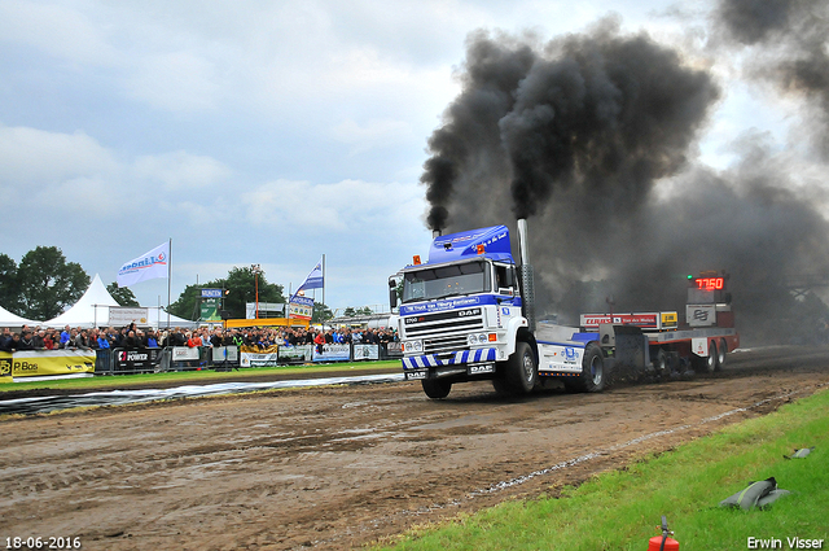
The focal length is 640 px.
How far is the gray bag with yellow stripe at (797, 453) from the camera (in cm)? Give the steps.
Edge pixels: (783, 455), (813, 450)
Physical size ≈ 31.2 cm
Apparent size = √((813 − 783)² + (455 − 450)²) = 30 px
Depth = focal length × physical size ÷ apparent size = 640 × 31.2 ÷ 30 = 665.6 cm
